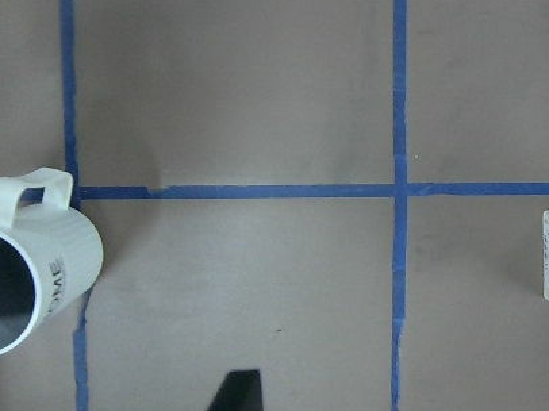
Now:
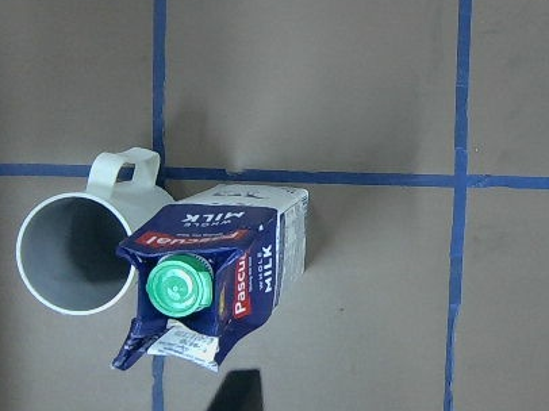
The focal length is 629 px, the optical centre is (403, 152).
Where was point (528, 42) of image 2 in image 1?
[467, 42]
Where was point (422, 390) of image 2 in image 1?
[368, 410]
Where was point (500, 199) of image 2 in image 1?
[444, 207]
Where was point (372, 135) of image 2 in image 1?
[306, 145]
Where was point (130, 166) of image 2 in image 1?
[38, 189]
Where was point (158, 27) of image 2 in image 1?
[66, 34]
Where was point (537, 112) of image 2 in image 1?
[479, 116]
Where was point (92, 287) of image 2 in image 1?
out of view
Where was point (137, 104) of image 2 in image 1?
[46, 119]
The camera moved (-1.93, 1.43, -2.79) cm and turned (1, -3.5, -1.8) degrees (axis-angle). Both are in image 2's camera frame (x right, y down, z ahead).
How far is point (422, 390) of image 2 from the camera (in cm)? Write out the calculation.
Same point in image 1: (368, 410)
Lens distortion: small
With the camera's turn undone = (368, 410) rotated by (-1, 3.5, 1.8) degrees = (398, 422)
Shift in y = 422 - 390 = 32 px
Pixels from centre = 422 - 152 = 270 px
Depth = (focal length × move down - pixels from centre × move ahead) / shift = (629 × 1.43 - 270 × (-2.79)) / 32 = (899.47 - (-753.3)) / 32 = 1652.77 / 32 = 51.6 cm
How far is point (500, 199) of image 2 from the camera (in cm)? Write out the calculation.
Same point in image 1: (444, 207)
Lens distortion: small
With the camera's turn undone = (444, 207) rotated by (-1, 3.5, 1.8) degrees = (481, 220)
Shift in y = 220 - 199 = 21 px
Pixels from centre = 220 - 152 = 68 px
Depth = (focal length × move down - pixels from centre × move ahead) / shift = (629 × 1.43 - 68 × (-2.79)) / 21 = (899.47 - (-189.72)) / 21 = 1089.19 / 21 = 51.9 cm
